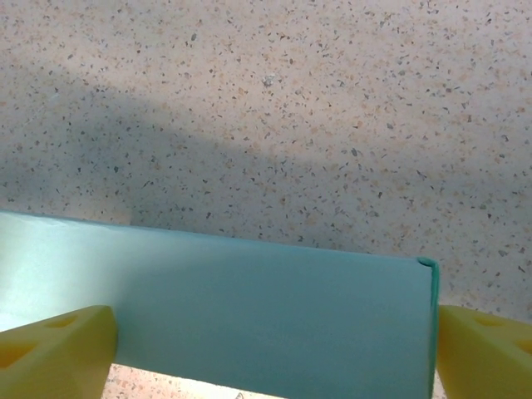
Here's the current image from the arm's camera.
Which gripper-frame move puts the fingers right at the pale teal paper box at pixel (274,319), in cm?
right by 0.1 centimetres / up by 0.4 centimetres / back by 0.2 centimetres
